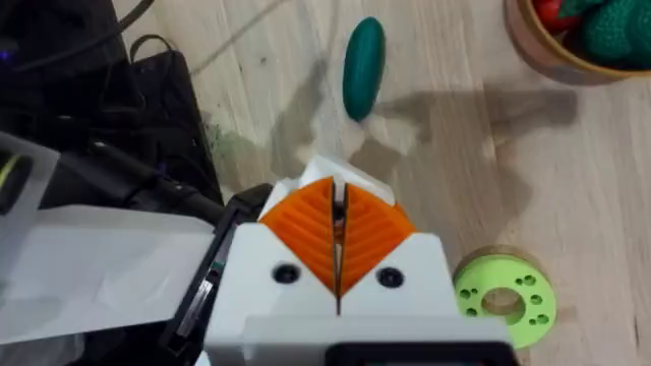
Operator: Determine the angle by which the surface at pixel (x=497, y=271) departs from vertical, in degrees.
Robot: ~86 degrees
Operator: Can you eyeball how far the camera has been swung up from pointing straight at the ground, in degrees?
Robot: ~19 degrees
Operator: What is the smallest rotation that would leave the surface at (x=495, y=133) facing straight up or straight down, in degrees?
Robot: ~0 degrees
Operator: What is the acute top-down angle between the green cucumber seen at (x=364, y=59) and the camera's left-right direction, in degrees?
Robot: ~83 degrees
